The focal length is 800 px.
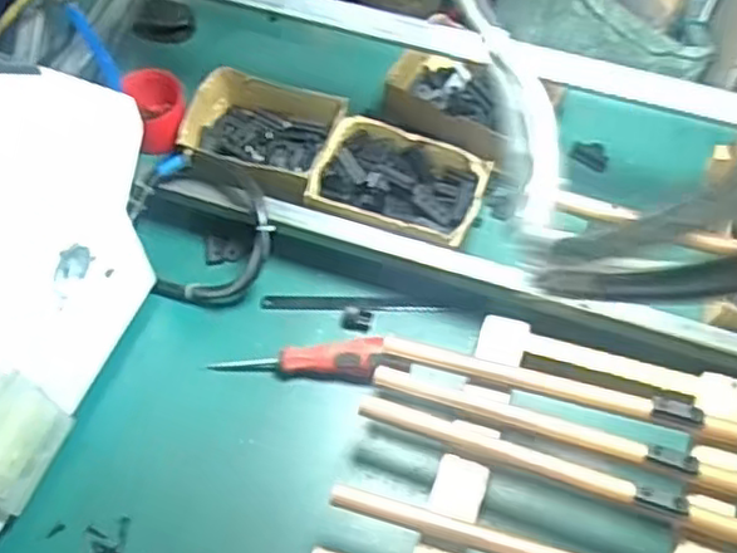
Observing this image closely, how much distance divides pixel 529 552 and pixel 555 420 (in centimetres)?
10.0

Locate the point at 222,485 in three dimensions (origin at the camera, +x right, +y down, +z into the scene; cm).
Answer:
(-11.3, 16.2, 60.6)

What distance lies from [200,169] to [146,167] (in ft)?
0.16

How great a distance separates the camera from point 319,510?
0.59 m

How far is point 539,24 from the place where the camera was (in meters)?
1.06

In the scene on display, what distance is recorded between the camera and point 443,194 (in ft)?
2.25

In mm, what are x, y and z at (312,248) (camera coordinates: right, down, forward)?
(-48, -24, 675)

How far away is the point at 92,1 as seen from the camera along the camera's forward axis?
0.69 meters

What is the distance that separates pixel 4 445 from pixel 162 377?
0.15 m

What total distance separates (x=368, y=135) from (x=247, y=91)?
5.13 inches

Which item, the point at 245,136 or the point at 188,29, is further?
the point at 188,29

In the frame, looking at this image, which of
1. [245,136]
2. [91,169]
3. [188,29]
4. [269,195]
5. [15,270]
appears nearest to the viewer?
[15,270]

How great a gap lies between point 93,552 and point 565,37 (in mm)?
826

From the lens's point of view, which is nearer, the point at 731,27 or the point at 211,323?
the point at 211,323

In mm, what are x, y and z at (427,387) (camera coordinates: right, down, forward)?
(44, 83, 594)

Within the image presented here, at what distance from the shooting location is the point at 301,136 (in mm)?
760

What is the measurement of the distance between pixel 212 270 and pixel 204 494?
0.673 feet

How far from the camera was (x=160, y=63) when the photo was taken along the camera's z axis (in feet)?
2.76

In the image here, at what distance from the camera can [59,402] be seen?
23.35 inches

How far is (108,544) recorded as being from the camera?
581mm

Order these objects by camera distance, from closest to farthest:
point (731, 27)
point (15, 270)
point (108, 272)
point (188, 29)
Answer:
point (15, 270), point (108, 272), point (188, 29), point (731, 27)

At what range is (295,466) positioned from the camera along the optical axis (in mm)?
610

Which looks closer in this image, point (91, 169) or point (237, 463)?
point (91, 169)
